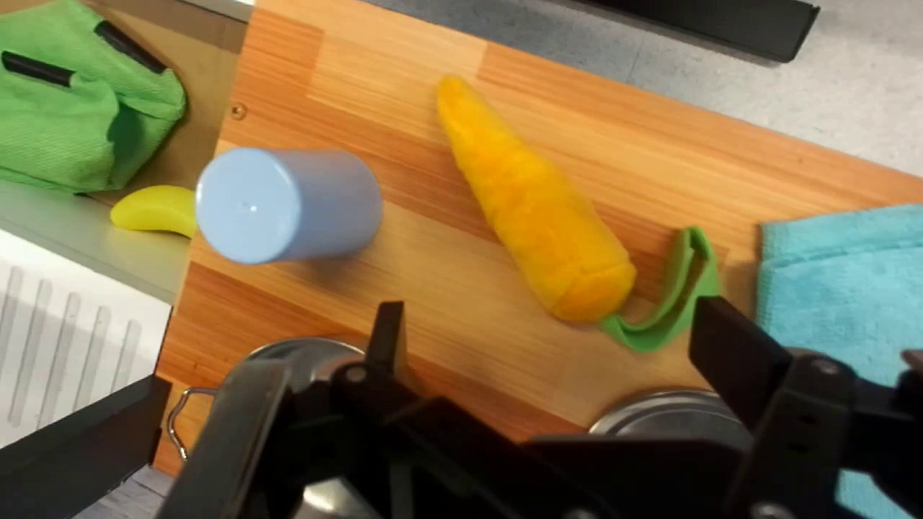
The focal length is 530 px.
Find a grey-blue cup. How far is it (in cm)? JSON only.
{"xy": [288, 205], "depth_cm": 17.5}
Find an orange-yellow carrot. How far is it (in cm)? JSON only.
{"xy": [536, 215], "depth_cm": 19.3}
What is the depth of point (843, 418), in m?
0.09
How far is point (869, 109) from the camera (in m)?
0.77
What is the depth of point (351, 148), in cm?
24.5
